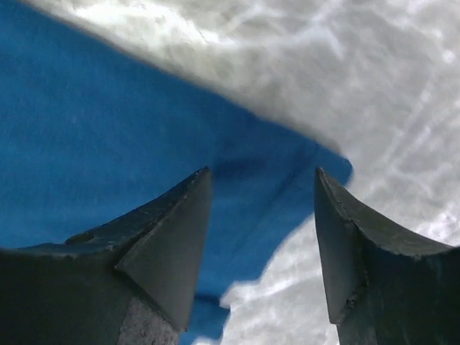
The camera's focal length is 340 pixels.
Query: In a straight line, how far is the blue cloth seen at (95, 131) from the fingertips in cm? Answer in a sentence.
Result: Distance from the claw tips to the blue cloth is estimated at 7.1 cm.
